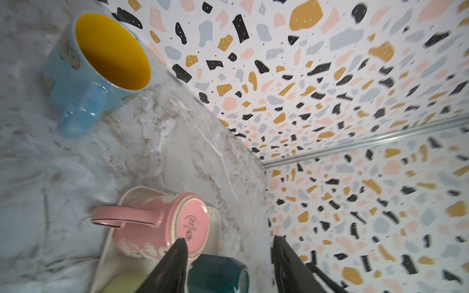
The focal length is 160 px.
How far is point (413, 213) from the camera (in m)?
0.63
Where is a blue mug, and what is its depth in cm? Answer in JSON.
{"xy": [103, 82], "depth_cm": 17.7}
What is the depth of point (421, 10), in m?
0.34
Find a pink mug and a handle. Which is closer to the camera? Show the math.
Pink mug: at (160, 219), depth ≈ 20.1 cm
Handle: at (82, 112), depth ≈ 17.4 cm
Compare the depths: 17.4 < 20.1
Closer to the camera: handle
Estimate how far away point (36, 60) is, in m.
0.22
